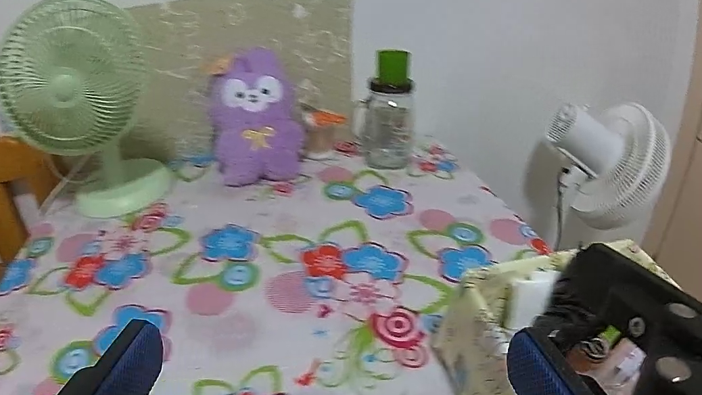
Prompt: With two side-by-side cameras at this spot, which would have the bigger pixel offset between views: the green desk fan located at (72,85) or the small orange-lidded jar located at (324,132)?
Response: the green desk fan

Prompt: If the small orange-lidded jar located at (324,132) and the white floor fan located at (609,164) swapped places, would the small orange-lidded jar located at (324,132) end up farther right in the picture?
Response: yes

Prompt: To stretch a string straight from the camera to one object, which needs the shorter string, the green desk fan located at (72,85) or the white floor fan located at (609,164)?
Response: the green desk fan

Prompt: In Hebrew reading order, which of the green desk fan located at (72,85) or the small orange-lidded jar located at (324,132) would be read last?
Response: the green desk fan

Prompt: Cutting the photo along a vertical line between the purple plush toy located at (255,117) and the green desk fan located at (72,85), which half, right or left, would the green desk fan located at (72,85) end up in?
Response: left

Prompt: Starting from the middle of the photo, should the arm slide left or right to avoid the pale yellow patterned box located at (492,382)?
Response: left

